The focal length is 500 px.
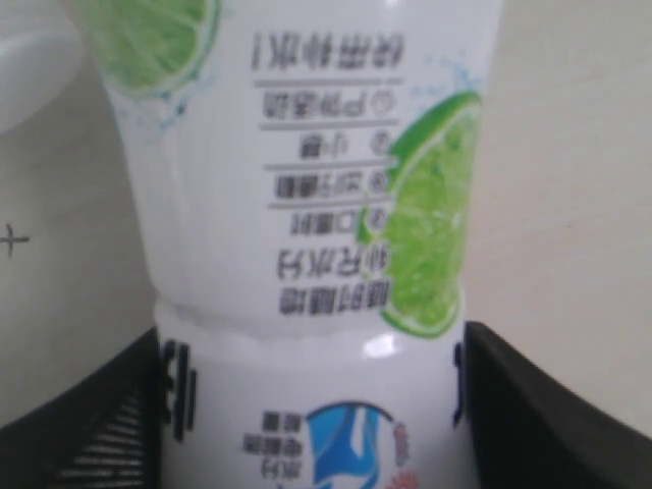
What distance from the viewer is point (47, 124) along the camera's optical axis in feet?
0.42

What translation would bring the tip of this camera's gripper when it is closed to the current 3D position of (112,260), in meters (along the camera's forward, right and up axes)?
(0.017, -0.059, 0.021)

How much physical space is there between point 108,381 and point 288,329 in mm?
32

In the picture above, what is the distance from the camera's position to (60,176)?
13.1cm

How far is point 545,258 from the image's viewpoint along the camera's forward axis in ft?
0.43

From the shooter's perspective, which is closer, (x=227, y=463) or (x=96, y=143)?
(x=227, y=463)

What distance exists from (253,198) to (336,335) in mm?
24

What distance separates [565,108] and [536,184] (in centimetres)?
1.9

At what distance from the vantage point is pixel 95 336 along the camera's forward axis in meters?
0.14

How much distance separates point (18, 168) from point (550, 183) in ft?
0.45

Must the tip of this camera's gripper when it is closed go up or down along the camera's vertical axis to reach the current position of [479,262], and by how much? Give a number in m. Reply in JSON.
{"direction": "up", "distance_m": 0.021}

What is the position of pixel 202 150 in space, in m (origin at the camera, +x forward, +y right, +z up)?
(0.067, -0.016, 0.010)

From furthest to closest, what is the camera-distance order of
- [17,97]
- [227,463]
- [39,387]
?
[39,387] → [17,97] → [227,463]

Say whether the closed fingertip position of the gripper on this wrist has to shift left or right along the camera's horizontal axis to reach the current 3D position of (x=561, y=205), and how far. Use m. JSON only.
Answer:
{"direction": "right", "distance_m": 0.059}

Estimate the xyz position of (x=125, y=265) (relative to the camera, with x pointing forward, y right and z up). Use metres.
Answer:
(0.137, -0.054, -0.012)

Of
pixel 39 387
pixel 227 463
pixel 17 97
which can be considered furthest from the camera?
pixel 39 387

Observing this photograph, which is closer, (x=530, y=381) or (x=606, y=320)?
(x=530, y=381)

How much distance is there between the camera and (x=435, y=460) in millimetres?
65

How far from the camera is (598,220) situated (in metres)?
0.13

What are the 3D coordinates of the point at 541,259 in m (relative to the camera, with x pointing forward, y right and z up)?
(0.132, 0.057, -0.010)

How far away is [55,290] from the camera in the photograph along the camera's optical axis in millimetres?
139

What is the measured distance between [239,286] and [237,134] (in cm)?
2.1

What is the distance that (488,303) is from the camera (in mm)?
136

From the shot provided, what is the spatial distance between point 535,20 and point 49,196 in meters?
0.13

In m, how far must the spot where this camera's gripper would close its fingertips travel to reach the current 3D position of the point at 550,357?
0.06

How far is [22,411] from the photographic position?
0.15 m

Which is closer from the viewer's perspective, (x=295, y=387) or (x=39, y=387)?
(x=295, y=387)
